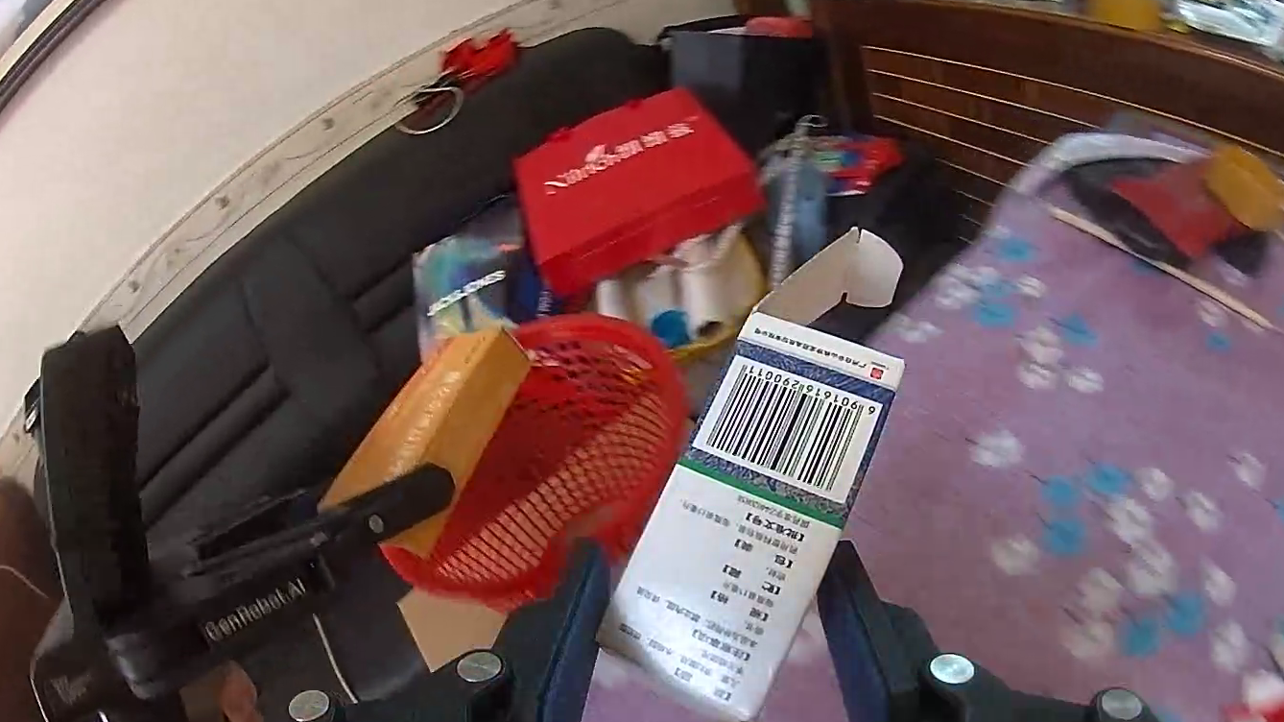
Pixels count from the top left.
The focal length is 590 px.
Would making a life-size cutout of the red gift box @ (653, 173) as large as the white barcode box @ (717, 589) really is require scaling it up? no
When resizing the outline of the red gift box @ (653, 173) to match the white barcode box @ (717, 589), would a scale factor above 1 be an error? yes
